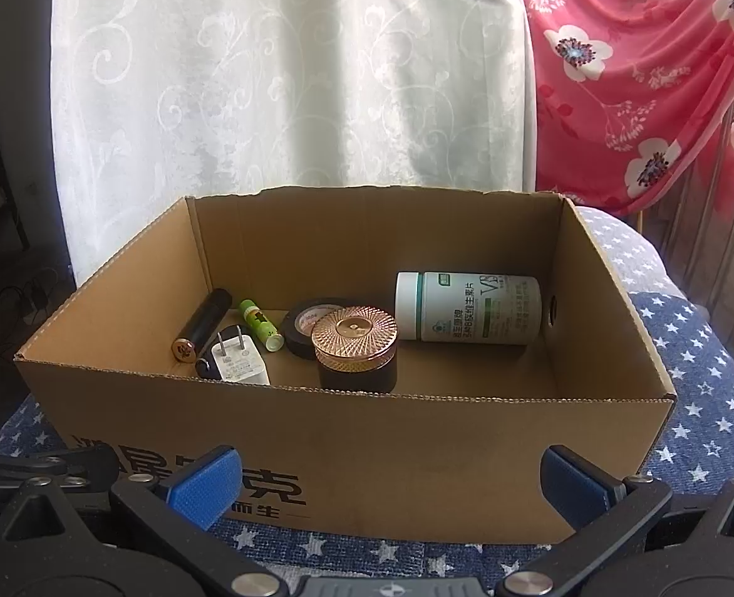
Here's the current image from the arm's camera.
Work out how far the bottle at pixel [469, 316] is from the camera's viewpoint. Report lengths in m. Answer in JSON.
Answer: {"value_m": 0.332}
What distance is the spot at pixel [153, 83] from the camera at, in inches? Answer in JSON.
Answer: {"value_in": 19.7}
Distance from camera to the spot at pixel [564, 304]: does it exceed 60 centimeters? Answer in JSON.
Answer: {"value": false}
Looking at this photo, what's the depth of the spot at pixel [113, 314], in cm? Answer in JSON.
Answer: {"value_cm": 27.3}
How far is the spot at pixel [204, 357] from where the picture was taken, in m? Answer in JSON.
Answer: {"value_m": 0.339}
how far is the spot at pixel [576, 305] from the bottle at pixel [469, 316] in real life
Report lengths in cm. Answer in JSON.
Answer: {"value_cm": 8.2}
